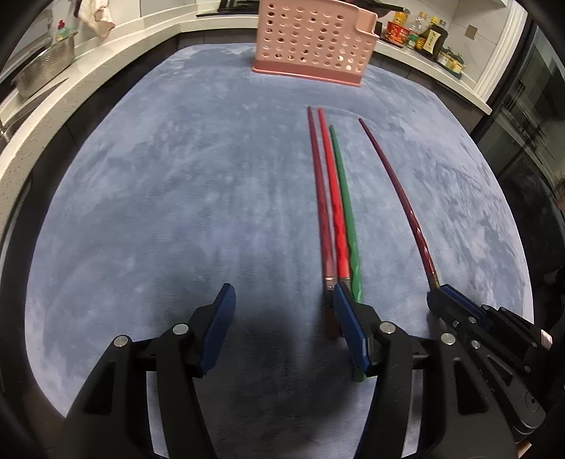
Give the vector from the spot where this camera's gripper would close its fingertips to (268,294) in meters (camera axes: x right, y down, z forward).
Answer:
(-0.009, 0.006, 0.003)

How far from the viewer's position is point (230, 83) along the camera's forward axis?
0.815 feet

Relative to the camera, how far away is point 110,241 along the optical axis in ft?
0.43

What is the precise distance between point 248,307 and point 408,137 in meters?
0.29

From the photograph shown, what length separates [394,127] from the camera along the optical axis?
0.818 ft

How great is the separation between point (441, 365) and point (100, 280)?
0.667 ft

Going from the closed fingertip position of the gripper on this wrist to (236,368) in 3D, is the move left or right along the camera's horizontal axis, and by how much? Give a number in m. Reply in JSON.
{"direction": "left", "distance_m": 0.028}

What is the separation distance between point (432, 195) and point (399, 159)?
5.5 cm

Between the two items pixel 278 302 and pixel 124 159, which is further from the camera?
pixel 124 159

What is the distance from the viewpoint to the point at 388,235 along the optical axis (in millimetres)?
165

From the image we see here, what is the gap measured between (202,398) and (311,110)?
292 millimetres

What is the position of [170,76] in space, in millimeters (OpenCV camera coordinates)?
(-183, -249, 254)

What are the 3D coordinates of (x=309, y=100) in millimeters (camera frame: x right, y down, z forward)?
(34, -167, 244)

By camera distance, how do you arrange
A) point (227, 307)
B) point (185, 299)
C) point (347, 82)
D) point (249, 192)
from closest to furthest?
point (227, 307)
point (185, 299)
point (249, 192)
point (347, 82)

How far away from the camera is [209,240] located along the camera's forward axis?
14.4 cm

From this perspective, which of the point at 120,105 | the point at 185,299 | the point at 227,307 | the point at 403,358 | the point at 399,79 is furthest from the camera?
the point at 399,79

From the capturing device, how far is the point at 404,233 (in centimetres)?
16.9

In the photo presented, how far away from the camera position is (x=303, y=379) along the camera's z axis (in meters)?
0.11

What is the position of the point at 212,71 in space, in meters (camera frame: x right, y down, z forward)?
(-0.113, -0.250, 0.265)

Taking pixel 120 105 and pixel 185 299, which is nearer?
pixel 185 299

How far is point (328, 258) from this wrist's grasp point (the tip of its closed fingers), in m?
0.04

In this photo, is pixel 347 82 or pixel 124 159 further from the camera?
pixel 347 82

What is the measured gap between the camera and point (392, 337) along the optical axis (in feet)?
0.23

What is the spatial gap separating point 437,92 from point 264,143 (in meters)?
0.88

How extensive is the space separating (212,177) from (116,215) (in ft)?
0.30

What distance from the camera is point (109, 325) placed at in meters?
0.10

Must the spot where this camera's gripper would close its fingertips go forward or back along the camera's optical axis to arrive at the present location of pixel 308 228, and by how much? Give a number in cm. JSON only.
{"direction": "forward", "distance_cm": 2.8}
